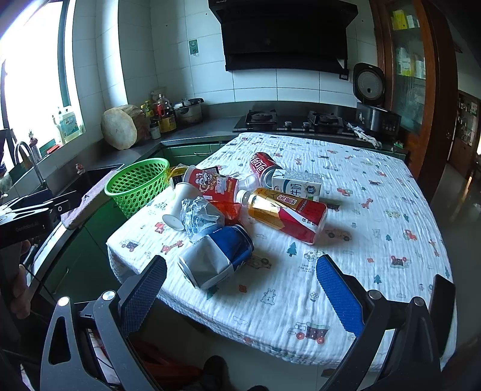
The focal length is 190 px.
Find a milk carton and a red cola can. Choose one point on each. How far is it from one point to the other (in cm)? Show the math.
Milk carton: at (298, 183), depth: about 37.0 cm
Red cola can: at (263, 164), depth: about 44.0 cm
Difference across the image: about 8.3 cm
Depth difference = 44.0 - 37.0 = 7.0 cm
Distance = sqrt(difference across the image^2 + depth difference^2) = sqrt(8.3^2 + 7.0^2) = 10.9 cm
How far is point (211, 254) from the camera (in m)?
0.257
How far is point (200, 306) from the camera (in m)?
0.240
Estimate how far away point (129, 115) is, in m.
0.853
